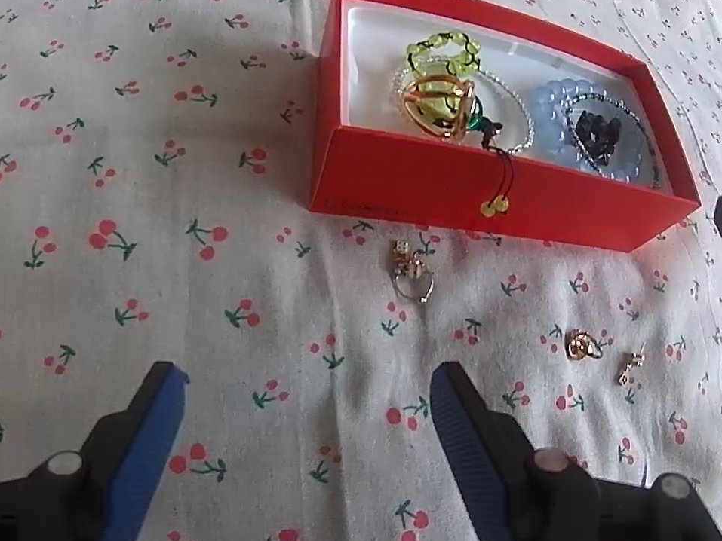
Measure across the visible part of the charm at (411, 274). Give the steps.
Real span ≈ 2.2 cm
Edge pixels: (411, 247), (411, 301)
Span in the image = 301 − 247 = 54 px
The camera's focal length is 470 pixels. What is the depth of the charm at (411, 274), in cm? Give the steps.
Distance from the camera = focal length × real span / span in the image = 470 × 2.2 / 54 = 19.1 cm
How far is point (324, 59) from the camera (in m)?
0.190
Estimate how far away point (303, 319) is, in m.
0.164
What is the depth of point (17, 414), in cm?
13.3
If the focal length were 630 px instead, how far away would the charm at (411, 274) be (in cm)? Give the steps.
Distance from the camera = focal length × real span / span in the image = 630 × 2.2 / 54 = 25.7 cm
